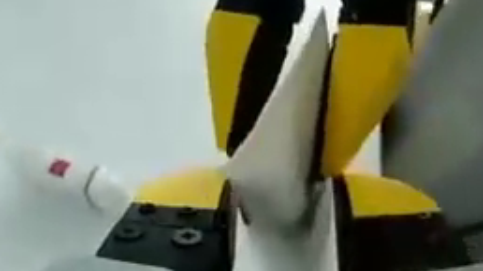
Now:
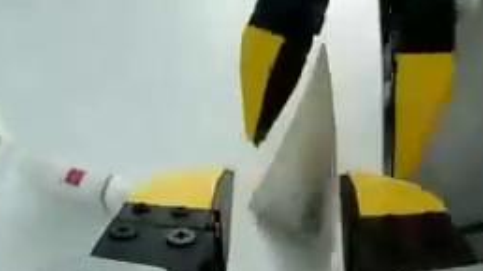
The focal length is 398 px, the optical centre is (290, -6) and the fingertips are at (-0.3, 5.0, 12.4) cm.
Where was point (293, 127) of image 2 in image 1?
[276, 120]
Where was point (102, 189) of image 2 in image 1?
[86, 181]
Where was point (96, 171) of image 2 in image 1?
[81, 162]
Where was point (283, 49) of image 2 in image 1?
[260, 31]
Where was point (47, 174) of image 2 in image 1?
[32, 164]
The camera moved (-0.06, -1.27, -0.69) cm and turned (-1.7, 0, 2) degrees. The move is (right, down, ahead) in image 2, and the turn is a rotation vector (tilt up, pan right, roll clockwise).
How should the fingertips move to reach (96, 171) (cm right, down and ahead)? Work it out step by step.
Same point in image 1: (81, 162)
Lens distortion: significant, but it mostly cancels in the depth
Corrected for the turn = (81, 162) rotated by (1.7, 0, -2) degrees = (89, 155)
Disparity in y = 155 - 171 = -16 px
Pixels from centre = 155 - (-6) = 161 px
Depth = (focal length × move down - pixels from centre × move ahead) / disparity = (398 × (-1.27) - 161 × (-0.69)) / (-16) = (-505.46 - (-111.09)) / (-16) = -394.37 / (-16) = 24.6 cm
Right of the camera ≈ -14.2 cm
Down from the camera ≈ 13.0 cm
From the fingertips = (right, down, depth) - fingertips = (-14.2, 13.0, 24.6) - (-0.3, 5.0, 12.4) = (-13.9, 8.0, 12.2) cm
If I closed now, would that point be between the fingertips? no
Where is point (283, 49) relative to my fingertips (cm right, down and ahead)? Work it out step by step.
Same point in image 1: (260, 31)
Lens distortion: small
Corrected for the turn = (260, 31) rotated by (1.7, 0, -2) degrees = (261, 20)
Disparity in y = 20 - 49 = -29 px
Pixels from centre = 20 - (-6) = 26 px
Depth = (focal length × move down - pixels from centre × move ahead) / disparity = (398 × (-1.27) - 26 × (-0.69)) / (-29) = (-505.46 - (-17.94)) / (-29) = -487.52 / (-29) = 16.8 cm
Right of the camera = (x - centre x) × depth / focal length = (283 - 290) × 16.8 / 398 = -0.3 cm
Down from the camera = (y - centre y) × depth / focal length = (49 - (-6)) × 16.8 / 398 = 2.3 cm
From the fingertips = (right, down, depth) - fingertips = (-0.3, 2.3, 16.8) - (-0.3, 5.0, 12.4) = (0.0, -2.7, 4.4) cm
If I closed now, would that point be between the fingertips? no
